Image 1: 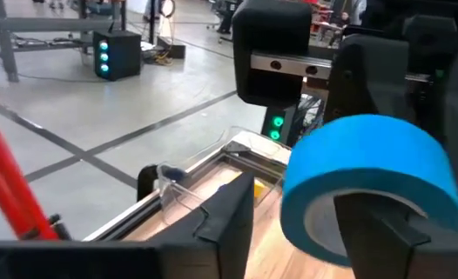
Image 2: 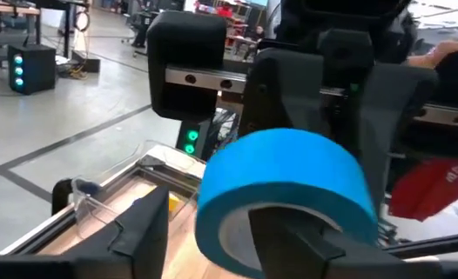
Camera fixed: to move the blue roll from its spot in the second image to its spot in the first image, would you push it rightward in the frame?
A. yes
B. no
A.

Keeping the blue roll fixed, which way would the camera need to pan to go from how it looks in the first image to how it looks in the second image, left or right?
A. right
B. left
A.

